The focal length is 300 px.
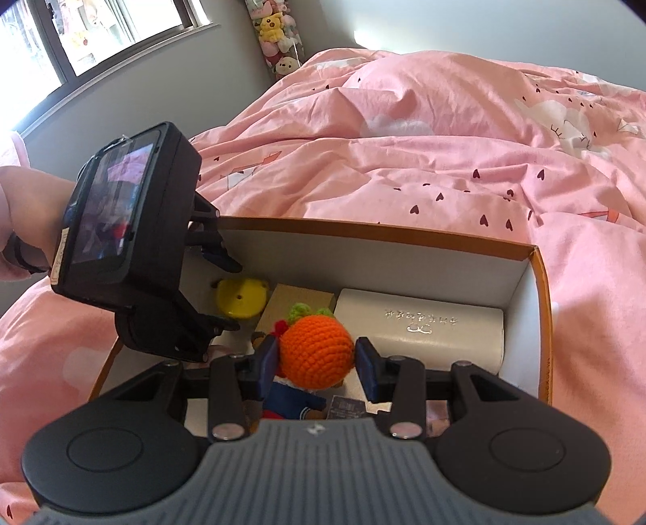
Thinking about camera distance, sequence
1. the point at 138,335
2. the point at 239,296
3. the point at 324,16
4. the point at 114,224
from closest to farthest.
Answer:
the point at 114,224 < the point at 138,335 < the point at 239,296 < the point at 324,16

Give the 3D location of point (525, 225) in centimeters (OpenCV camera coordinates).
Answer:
(23.5, -5.4, 28.3)

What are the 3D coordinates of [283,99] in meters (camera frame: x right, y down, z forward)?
(-0.090, -0.447, 0.688)

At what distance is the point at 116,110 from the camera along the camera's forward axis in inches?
40.14

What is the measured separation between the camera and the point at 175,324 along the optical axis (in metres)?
0.192

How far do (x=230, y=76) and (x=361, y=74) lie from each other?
4.376ft

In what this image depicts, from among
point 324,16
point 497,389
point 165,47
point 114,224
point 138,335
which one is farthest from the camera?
point 324,16

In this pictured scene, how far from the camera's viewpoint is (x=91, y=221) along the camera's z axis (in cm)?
12.7

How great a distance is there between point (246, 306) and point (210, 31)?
5.938ft

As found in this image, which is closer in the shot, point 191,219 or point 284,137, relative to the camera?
point 191,219

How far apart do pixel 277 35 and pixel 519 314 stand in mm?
1997

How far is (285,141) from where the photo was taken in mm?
521

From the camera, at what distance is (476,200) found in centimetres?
29.9

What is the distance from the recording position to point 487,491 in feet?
0.115

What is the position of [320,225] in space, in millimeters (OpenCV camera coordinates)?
(2, -36, 227)

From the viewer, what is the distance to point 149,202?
12.5cm

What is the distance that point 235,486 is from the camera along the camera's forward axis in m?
0.039

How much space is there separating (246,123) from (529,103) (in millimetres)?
587

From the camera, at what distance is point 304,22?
1.484 meters

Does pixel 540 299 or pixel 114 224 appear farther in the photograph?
pixel 540 299

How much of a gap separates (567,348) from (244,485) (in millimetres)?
245

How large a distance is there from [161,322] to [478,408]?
18.6 centimetres

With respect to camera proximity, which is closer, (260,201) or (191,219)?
(191,219)
